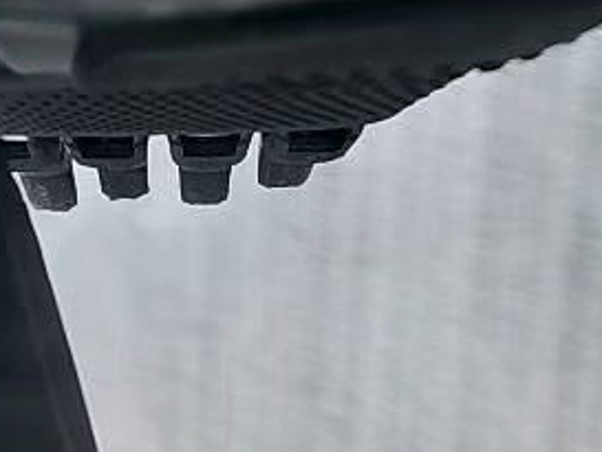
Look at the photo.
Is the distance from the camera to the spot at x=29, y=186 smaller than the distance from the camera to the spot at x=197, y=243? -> Yes
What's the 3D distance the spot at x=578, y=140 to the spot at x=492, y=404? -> 254 millimeters
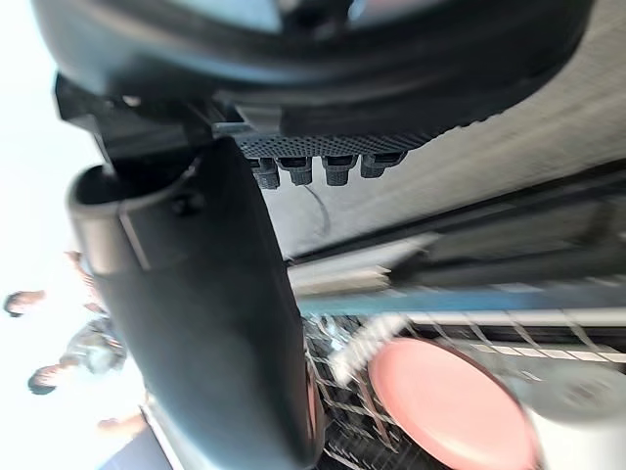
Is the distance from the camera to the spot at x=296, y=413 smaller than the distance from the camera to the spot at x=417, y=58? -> No
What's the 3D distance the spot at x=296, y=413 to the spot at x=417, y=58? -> 83 millimeters
